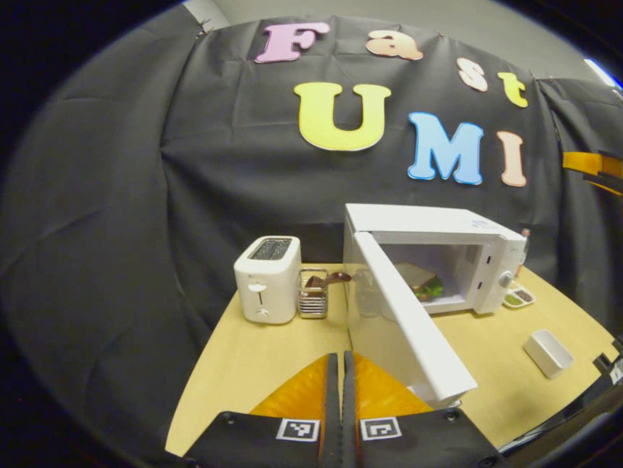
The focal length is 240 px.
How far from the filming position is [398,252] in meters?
0.646

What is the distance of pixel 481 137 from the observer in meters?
0.721

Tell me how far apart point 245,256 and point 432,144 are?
79.7 centimetres

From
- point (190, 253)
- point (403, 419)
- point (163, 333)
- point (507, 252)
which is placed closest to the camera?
point (403, 419)

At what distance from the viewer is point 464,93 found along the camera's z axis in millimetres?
675

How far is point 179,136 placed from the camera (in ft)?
2.253

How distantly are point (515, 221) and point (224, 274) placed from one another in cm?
135.2

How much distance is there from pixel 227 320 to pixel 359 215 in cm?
44.1

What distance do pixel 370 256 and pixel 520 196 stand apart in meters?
1.040

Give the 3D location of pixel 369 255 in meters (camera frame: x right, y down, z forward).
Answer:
(0.084, 0.035, 0.329)

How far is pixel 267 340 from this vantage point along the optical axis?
17.78 inches

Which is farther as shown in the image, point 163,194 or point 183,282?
point 183,282

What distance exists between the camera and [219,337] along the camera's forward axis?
44.6 centimetres

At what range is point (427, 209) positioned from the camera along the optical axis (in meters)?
0.641

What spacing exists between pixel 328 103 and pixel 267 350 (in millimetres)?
862

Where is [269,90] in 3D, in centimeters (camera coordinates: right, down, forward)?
(-17.0, -59.1, 68.5)

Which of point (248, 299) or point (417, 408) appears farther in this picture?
point (248, 299)

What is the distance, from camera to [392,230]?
17.22 inches

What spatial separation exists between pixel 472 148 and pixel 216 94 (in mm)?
1041

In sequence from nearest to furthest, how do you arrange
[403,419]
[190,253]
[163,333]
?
[403,419]
[163,333]
[190,253]

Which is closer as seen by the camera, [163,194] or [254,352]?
[254,352]

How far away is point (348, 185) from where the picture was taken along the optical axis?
790 millimetres

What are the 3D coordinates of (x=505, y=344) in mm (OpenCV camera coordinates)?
(463, 299, 350)
